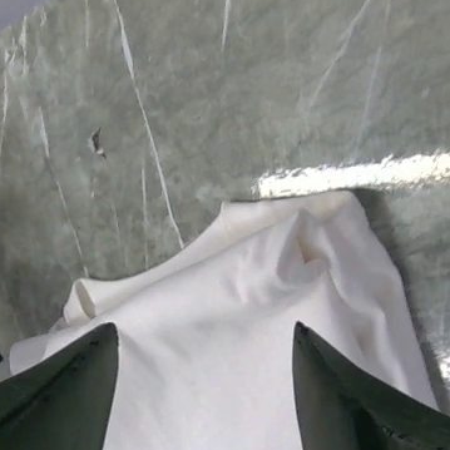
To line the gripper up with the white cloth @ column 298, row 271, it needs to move 0.034 metres to the right.
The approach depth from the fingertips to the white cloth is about 0.037 metres.
